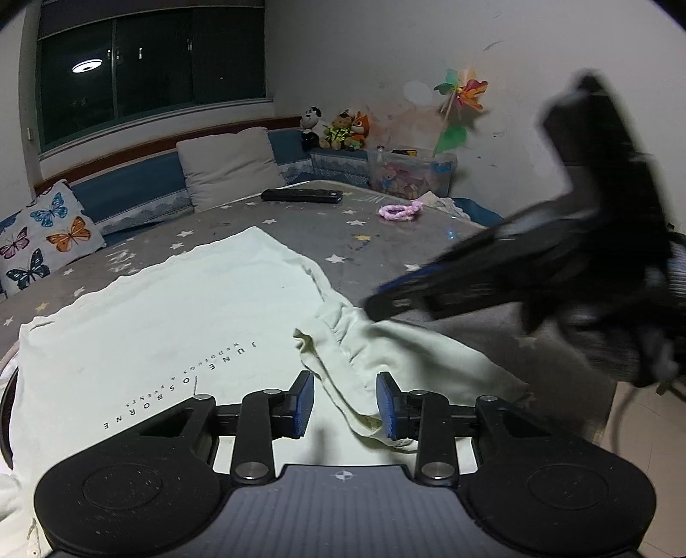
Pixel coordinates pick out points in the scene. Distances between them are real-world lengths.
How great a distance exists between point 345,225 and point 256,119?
2405mm

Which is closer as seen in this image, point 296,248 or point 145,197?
point 296,248

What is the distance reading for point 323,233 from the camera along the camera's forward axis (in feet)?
1.50

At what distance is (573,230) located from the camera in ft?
0.36

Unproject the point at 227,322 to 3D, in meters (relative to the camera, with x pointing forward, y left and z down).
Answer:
(0.284, 0.111, 0.020)

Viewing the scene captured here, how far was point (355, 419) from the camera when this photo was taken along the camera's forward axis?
0.20 meters

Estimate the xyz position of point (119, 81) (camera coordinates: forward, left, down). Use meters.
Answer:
(1.537, 1.752, -1.694)

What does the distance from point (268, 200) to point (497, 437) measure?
0.62 meters

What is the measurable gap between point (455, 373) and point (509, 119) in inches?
59.52

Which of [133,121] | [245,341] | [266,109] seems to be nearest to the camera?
[245,341]

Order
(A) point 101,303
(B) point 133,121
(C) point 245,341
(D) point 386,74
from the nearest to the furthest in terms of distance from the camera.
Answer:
(C) point 245,341
(A) point 101,303
(D) point 386,74
(B) point 133,121

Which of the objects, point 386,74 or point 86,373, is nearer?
point 86,373

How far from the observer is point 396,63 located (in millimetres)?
1463

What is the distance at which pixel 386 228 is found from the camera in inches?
18.63

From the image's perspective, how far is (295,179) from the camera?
202.0 centimetres

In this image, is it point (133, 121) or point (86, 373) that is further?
point (133, 121)

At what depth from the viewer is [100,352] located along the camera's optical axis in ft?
0.80

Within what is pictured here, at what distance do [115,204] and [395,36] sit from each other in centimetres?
185.9

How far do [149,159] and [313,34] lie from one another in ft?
4.91

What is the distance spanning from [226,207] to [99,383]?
1.491 feet

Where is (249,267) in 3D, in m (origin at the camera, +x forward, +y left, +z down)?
(0.367, 0.116, -0.040)

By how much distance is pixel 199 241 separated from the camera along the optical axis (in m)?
0.45

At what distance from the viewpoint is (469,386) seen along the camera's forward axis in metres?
0.20
